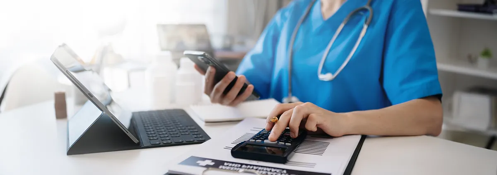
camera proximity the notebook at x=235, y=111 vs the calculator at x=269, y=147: The calculator
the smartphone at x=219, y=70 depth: 1.37 meters
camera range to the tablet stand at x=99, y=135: 1.16 meters
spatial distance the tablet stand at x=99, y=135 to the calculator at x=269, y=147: 0.30 meters
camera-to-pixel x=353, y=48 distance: 1.45 meters
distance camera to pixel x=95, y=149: 1.15 meters
